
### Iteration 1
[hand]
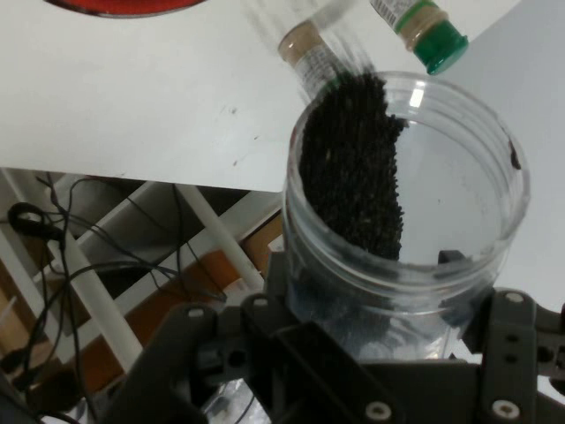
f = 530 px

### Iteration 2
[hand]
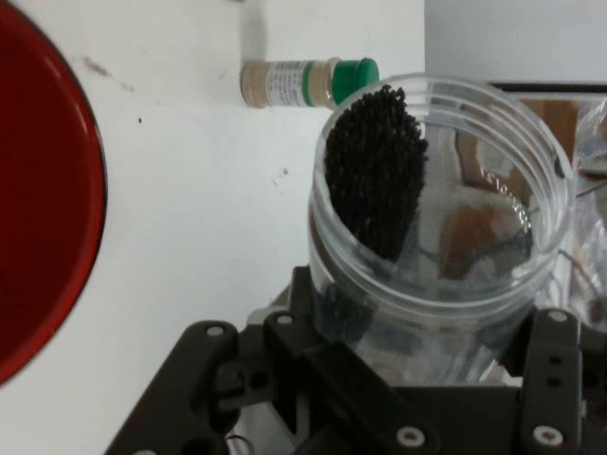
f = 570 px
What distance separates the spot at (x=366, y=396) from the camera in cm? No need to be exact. 10
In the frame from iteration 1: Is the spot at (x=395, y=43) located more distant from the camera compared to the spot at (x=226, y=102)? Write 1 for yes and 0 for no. 1
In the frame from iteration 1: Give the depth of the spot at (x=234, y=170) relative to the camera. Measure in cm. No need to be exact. 64
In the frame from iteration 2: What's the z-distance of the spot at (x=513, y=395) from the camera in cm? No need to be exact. 12
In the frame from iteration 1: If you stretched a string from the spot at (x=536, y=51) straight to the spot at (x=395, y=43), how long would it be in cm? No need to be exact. 39
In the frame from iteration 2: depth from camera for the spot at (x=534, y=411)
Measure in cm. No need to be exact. 10
